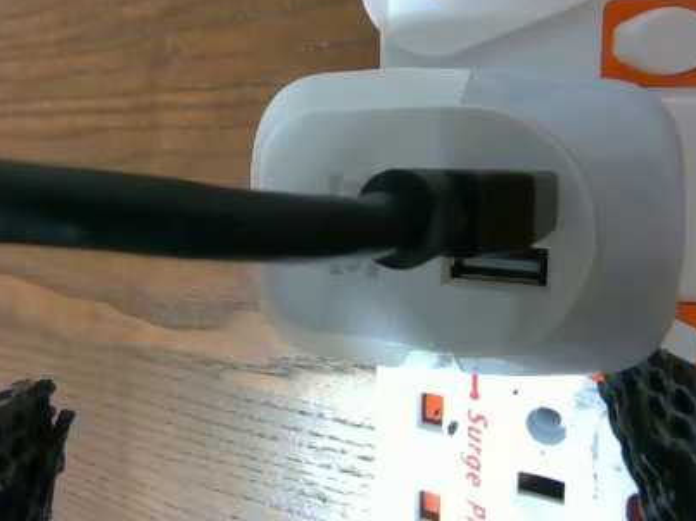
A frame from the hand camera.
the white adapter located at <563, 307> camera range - 8 cm
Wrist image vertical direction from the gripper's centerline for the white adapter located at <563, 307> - up
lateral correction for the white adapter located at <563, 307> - right
